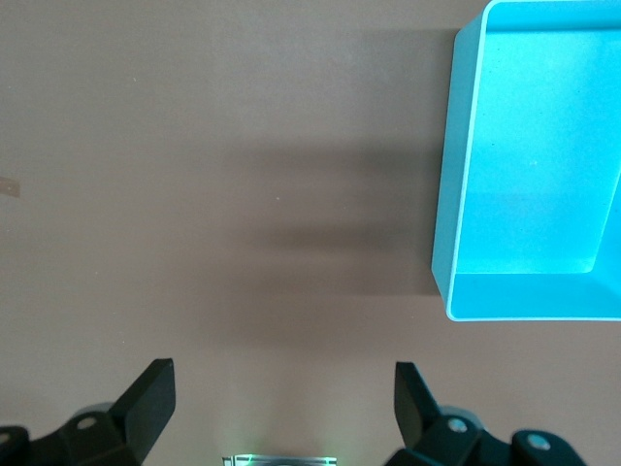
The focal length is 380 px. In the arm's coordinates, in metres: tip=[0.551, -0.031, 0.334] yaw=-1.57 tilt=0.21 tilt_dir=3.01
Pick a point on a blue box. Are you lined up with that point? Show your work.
Blue box: at (527, 247)
Going straight down, the gripper lands at: (308, 197)
Gap right in the image ≈ 0.291 m
Gap up in the image ≈ -0.070 m
Image right, in the arm's axes = (cos(yaw), sin(yaw)) = (cos(-1.57), sin(-1.57)) = (0.001, -1.000)
Image up, in the arm's axes = (-sin(yaw), cos(yaw)) = (1.000, 0.001)
Move = gap right * image right + gap up * image up = 0.291 * (0.001, -1.000) + (-0.070) * (1.000, 0.001) = (-0.070, -0.291) m
New position = tip + move = (0.551, -0.031) + (-0.070, -0.291) = (0.481, -0.322) m
Length of the move = sqrt((-0.070)^2 + (-0.291)^2) = 0.299 m
Lined up (within 0.02 m)? 0.299 >= 0.02, so no
